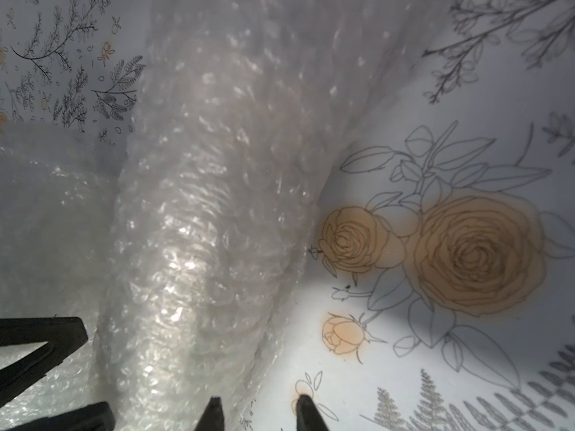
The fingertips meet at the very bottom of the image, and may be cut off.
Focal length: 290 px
the roll at 210,233 distance (gripper tips):
0.057 metres
